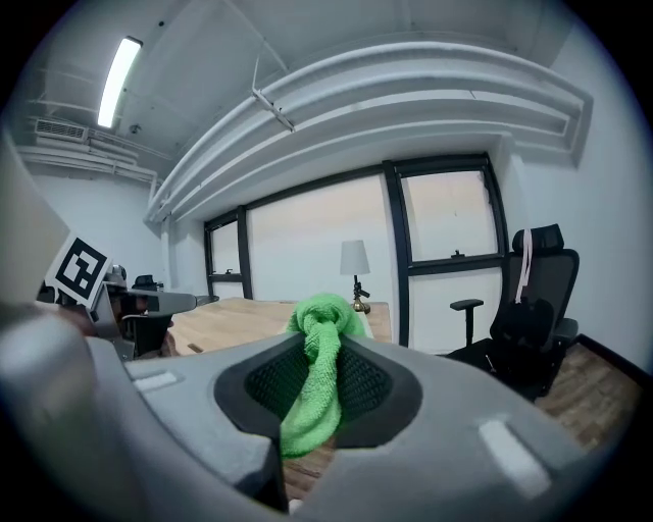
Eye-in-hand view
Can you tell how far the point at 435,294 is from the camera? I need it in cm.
roughly 101.7 cm

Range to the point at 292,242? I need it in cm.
roughly 150.4 cm

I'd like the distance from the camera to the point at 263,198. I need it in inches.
roughly 61.5 in

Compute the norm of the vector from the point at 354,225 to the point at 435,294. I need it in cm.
roughly 84.9 cm

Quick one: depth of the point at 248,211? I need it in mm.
roughly 1726 mm

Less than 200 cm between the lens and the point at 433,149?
yes

